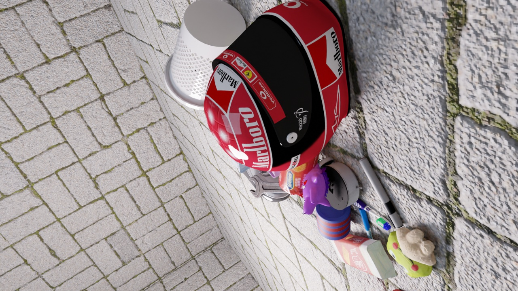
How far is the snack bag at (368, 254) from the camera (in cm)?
83.3
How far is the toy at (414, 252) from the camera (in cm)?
64.4
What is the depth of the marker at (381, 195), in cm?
66.5
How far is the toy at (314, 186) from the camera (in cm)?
74.3
